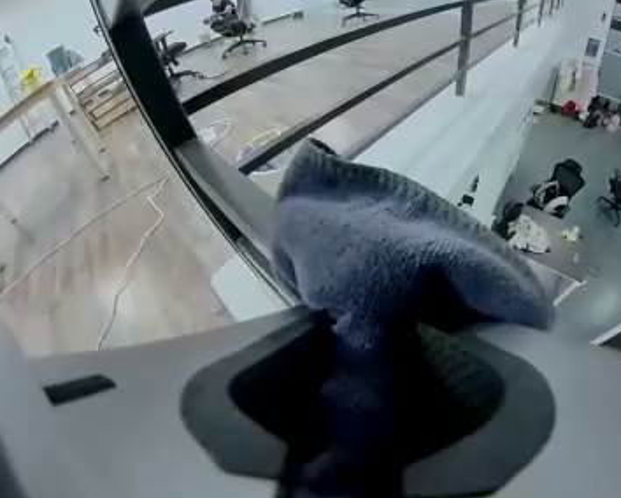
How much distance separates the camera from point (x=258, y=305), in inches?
32 in

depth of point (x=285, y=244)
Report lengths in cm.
12 cm

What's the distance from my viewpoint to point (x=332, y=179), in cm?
11 cm

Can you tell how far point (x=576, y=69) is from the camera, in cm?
338 cm

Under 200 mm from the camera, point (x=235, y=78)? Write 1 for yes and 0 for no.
0

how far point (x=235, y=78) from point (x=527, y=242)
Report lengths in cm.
349 cm

